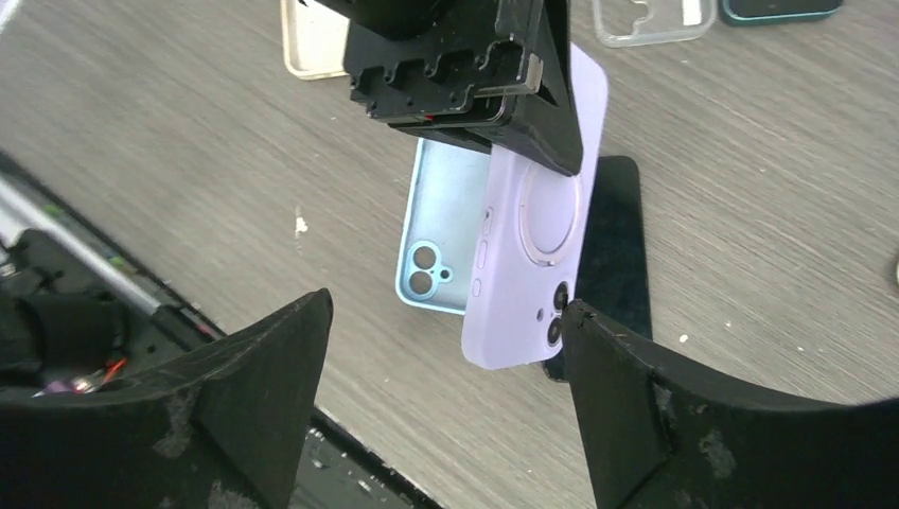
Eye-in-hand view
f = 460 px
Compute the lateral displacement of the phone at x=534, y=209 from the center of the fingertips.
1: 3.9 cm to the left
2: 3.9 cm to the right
2
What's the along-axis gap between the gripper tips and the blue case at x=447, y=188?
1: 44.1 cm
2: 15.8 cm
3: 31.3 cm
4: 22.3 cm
2
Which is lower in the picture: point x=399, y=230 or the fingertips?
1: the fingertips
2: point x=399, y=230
1
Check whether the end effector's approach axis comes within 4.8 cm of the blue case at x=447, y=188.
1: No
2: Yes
1
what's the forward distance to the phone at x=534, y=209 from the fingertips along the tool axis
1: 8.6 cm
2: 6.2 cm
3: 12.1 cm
2
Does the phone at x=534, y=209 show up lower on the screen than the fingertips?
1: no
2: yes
1
